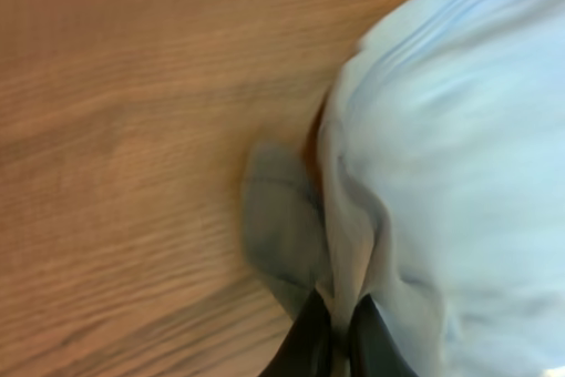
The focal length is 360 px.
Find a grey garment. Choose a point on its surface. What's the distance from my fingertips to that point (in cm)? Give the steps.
Where the fingertips would meet: pixel (337, 309), depth ≈ 9.5 cm
Grey garment: pixel (286, 250), depth ≈ 19.2 cm
Ahead = object depth − fingertip depth = 19.2 − 9.5 = 9.7 cm
Right of the fingertips ≈ -2.7 cm
Down from the fingertips ≈ 0.4 cm
Distance = √(ahead² + right² + down²) = √(9.7² + (-2.7)² + 0.4²) = 10.1 cm
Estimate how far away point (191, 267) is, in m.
0.186
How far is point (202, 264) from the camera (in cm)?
18.7
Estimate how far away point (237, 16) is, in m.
0.181
